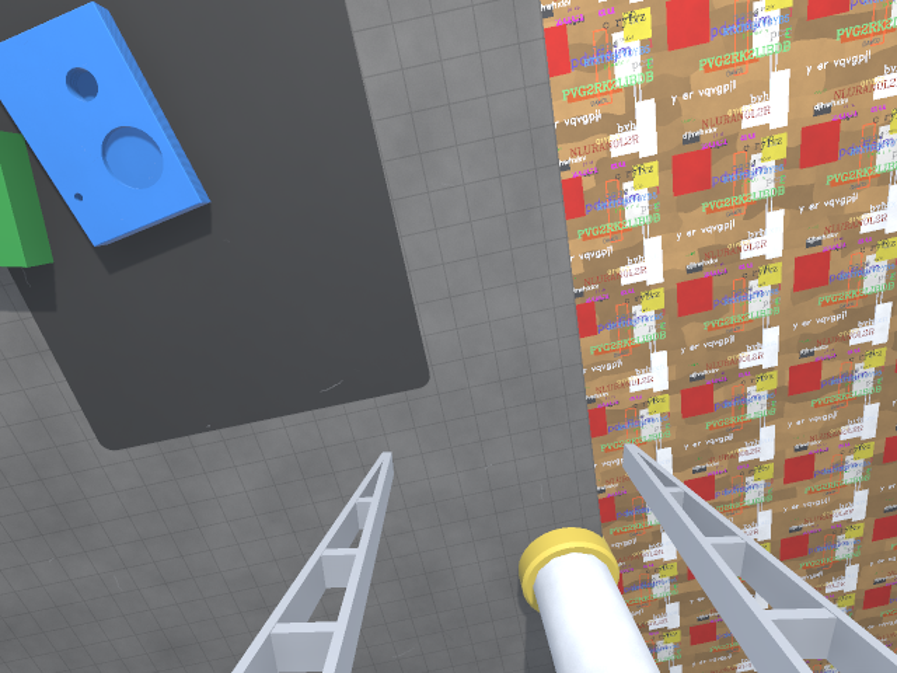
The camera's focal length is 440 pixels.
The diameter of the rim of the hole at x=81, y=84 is 2 cm.
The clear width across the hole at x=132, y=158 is 4 cm.
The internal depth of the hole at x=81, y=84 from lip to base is 1 cm.
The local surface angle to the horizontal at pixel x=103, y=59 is 0°.
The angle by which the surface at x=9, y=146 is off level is 90°.
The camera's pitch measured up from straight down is 19°.
